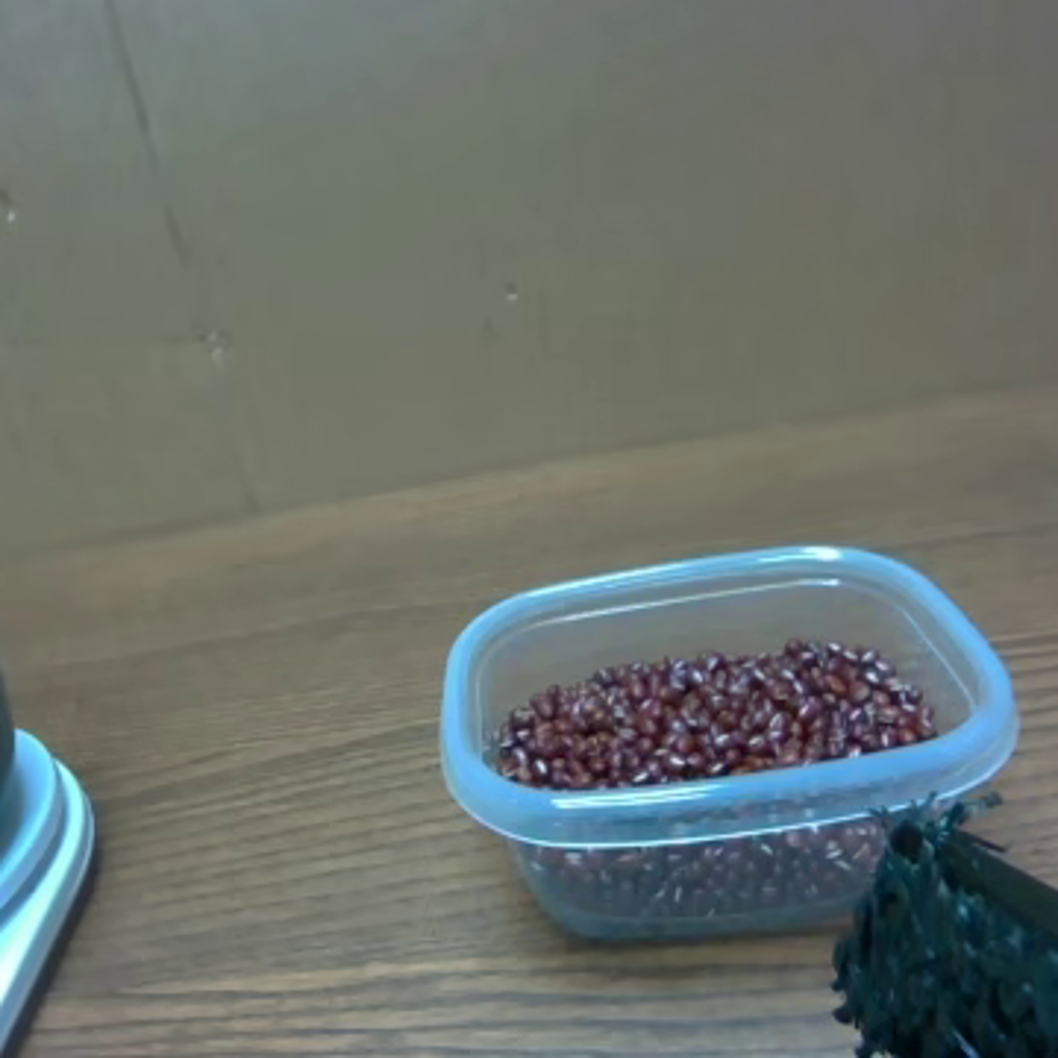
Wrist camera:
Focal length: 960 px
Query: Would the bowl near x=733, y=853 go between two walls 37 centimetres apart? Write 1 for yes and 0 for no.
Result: 1
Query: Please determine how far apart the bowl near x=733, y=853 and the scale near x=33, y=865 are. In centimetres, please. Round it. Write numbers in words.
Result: twenty-three centimetres
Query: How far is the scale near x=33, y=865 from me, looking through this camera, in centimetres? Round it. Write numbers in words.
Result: thirty-three centimetres
